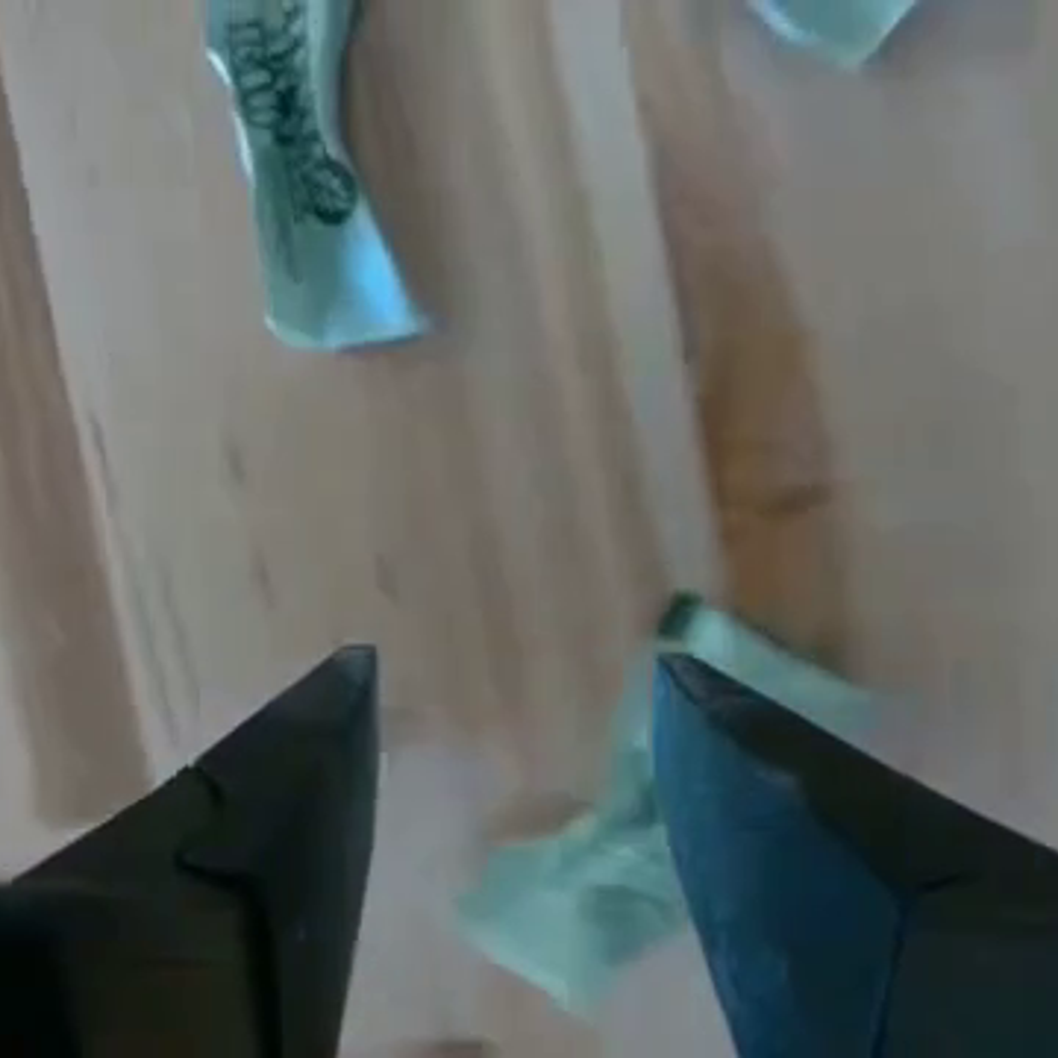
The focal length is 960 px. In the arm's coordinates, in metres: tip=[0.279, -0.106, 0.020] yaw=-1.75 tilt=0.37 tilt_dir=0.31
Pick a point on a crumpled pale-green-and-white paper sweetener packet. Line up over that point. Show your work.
Crumpled pale-green-and-white paper sweetener packet: at (627, 839)
Going straight down, the gripper lands at: (545, 669)
Gap right in the picture ≈ 0.011 m
Gap up in the picture ≈ -0.023 m
Picture right, in the arm's axes = (cos(yaw), sin(yaw)) = (cos(-1.75), sin(-1.75)) = (-0.178, -0.984)
Picture up, in the arm's axes = (-sin(yaw), cos(yaw)) = (0.984, -0.178)
Move = gap right × picture right + gap up × picture up = 0.011 × (-0.178, -0.984) + (-0.023) × (0.984, -0.178) = (-0.025, -0.007) m
Target = tip + move = (0.279, -0.106) + (-0.025, -0.007) = (0.254, -0.113) m
Distance to move = √((-0.025)² + (-0.007)²) = 0.026 m
Lined up already (within 0.02 m)? 0.026 ≥ 0.02, so no
